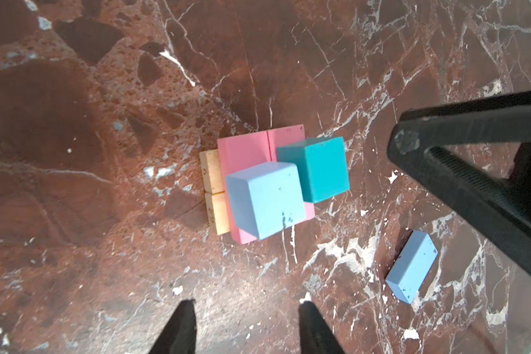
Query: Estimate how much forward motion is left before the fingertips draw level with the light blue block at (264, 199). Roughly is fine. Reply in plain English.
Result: In the gripper's forward direction, the gap from the tips to the light blue block at (264, 199) measures 0.05 meters.
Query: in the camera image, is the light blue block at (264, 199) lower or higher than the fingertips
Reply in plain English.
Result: The light blue block at (264, 199) is higher in the camera image.
